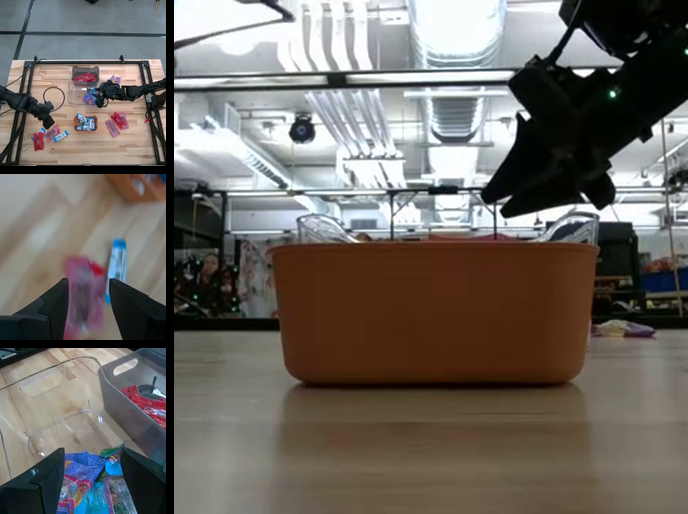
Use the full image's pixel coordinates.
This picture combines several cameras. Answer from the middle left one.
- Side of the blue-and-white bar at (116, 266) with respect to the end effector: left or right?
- Right.
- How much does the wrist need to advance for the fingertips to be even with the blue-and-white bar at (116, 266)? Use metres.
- 0.103 metres forward.
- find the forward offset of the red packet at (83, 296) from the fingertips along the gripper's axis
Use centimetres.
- Roughly 8.4 centimetres ahead of the tips.
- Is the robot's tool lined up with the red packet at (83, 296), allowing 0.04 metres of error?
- No
